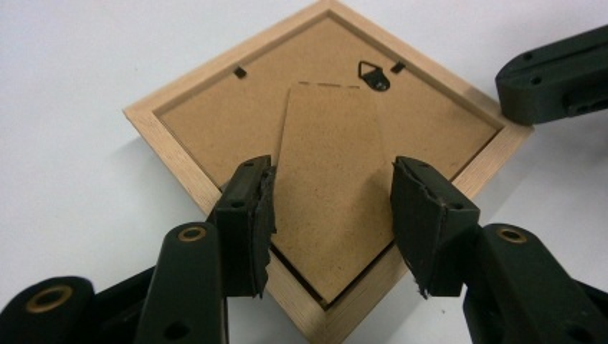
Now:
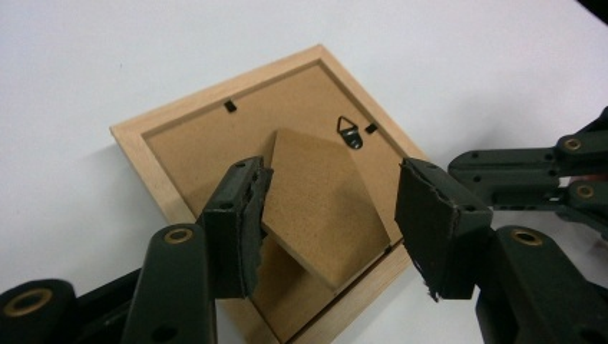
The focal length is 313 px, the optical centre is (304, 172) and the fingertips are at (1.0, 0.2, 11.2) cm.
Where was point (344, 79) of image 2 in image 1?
[359, 24]
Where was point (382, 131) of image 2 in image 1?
[411, 67]
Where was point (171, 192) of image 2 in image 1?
[186, 161]
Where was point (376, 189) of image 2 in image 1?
[414, 128]
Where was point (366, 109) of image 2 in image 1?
[389, 49]
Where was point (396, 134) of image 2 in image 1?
[428, 66]
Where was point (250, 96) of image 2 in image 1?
[259, 60]
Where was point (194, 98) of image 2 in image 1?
[201, 69]
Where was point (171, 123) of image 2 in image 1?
[181, 97]
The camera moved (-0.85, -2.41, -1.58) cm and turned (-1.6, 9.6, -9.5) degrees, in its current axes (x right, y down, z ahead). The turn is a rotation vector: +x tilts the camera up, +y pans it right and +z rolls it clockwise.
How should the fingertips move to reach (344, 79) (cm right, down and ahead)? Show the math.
In image 1: (359, 24)
Lens distortion: small
Without the rotation = (359, 24) rotated by (1.6, -9.6, 9.5) degrees = (331, 23)
Shift in y = 23 - 79 = -56 px
Pixels from centre = 23 - 172 = -149 px
Depth = (focal length * move down - pixels from centre * move ahead) / shift = (313 * (-2.41) - (-149) * (-1.58)) / (-56) = (-754.33 - 235.42) / (-56) = -989.75 / (-56) = 17.7 cm
Right of the camera = (x - centre x) * depth / focal length = (344 - 304) * 17.7 / 313 = 2.3 cm
Down from the camera = (y - centre y) * depth / focal length = (79 - 172) * 17.7 / 313 = -5.3 cm
From the fingertips = (right, down, depth) - fingertips = (2.3, -5.3, 17.7) - (1.0, 0.2, 11.2) = (1.3, -5.5, 6.5) cm
Between the fingers? no
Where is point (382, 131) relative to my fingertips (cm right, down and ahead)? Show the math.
In image 1: (411, 67)
Lens distortion: small
Without the rotation = (411, 67) rotated by (1.6, -9.6, 9.5) degrees = (372, 76)
Shift in y = 76 - 131 = -55 px
Pixels from centre = 76 - 172 = -96 px
Depth = (focal length * move down - pixels from centre * move ahead) / shift = (313 * (-2.41) - (-96) * (-1.58)) / (-55) = (-754.33 - 151.68) / (-55) = -906.01 / (-55) = 16.5 cm
Right of the camera = (x - centre x) * depth / focal length = (382 - 304) * 16.5 / 313 = 4.1 cm
Down from the camera = (y - centre y) * depth / focal length = (131 - 172) * 16.5 / 313 = -2.2 cm
From the fingertips = (right, down, depth) - fingertips = (4.1, -2.2, 16.5) - (1.0, 0.2, 11.2) = (3.1, -2.4, 5.3) cm
Between the fingers? no
